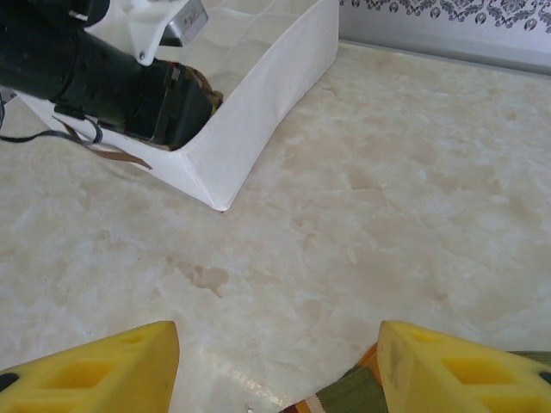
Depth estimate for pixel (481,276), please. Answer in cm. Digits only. 30.9
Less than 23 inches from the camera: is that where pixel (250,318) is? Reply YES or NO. YES
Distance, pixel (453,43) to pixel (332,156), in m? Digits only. 0.276
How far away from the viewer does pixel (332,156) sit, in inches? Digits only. 16.2
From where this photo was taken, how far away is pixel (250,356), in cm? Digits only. 29.8
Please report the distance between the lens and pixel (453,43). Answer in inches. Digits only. 19.4
